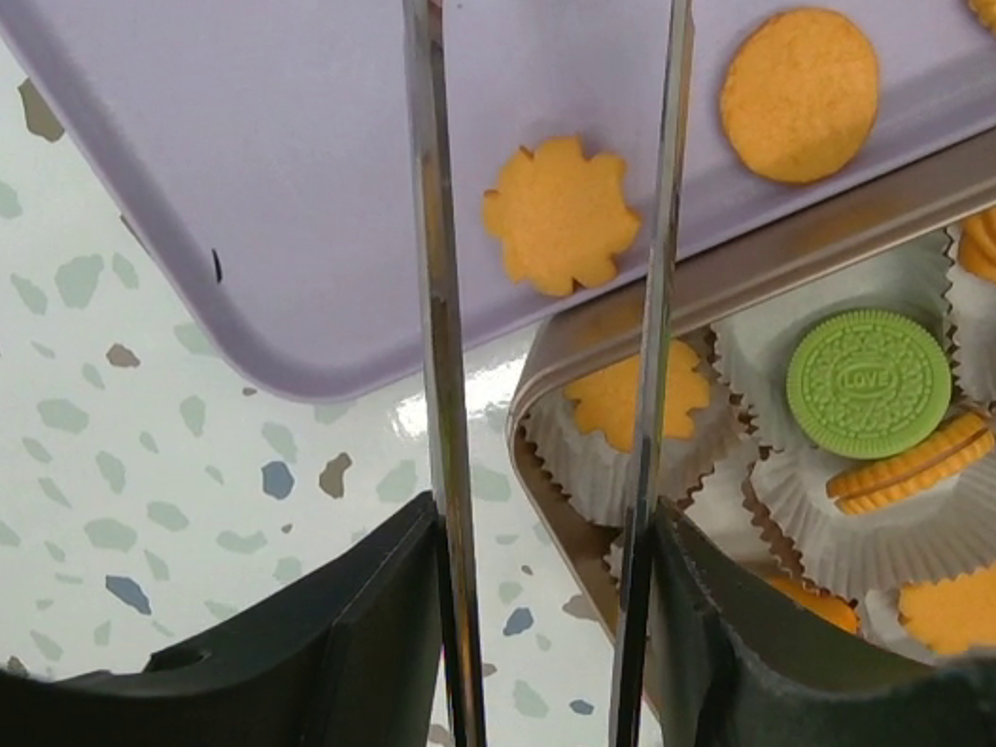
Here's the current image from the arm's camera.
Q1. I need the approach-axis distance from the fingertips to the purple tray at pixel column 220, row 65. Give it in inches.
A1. About 4.9 inches.

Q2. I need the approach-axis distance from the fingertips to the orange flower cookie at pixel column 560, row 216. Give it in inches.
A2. About 3.5 inches.

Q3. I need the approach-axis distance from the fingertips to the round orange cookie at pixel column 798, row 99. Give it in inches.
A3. About 4.0 inches.

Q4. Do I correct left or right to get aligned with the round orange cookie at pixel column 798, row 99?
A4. Right.

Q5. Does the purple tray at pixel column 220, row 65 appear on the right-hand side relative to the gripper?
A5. No.

